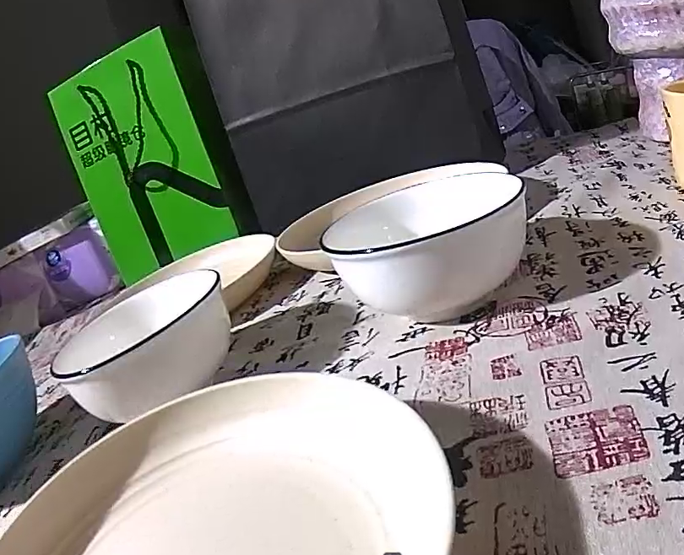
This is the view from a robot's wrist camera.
Operator: What's the range from the camera to the spot at (522,267)? Tell me briefly.
Robot: It's roughly 37.0 centimetres from the lens.
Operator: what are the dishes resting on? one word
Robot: Tablecloth
Operator: Can you estimate how far the cream plate near (222,532) is from the spot at (393,209)? Tell me briefly.
Robot: 24.7 centimetres
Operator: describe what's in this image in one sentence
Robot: White bowls with dark rims and cream plates sit on a cloth printed with Chinese calligraphy and red seal stamps, with a green box and a large dark bag behind them.
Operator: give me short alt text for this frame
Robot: Bowls and plates on calligraphy-print cloth
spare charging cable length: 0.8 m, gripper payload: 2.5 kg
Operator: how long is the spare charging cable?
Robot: 0.8 m
